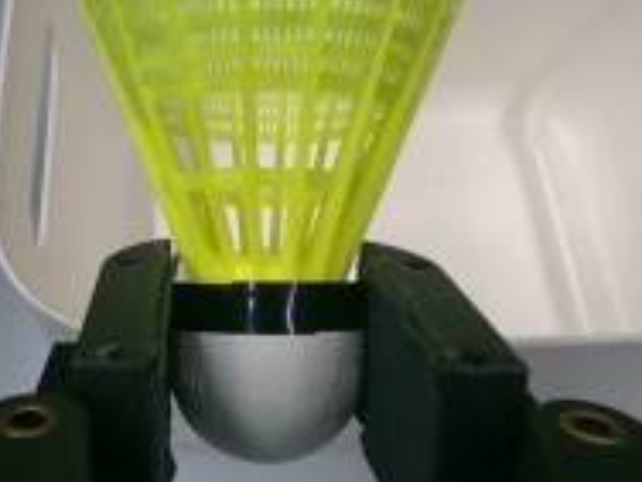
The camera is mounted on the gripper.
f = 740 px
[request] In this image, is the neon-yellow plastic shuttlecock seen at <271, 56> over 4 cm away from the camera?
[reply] yes
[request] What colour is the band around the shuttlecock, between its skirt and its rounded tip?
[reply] Black
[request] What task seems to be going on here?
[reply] A gripper is picking up or placing a shuttlecock over a white container.
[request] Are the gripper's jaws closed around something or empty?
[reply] Closed around something
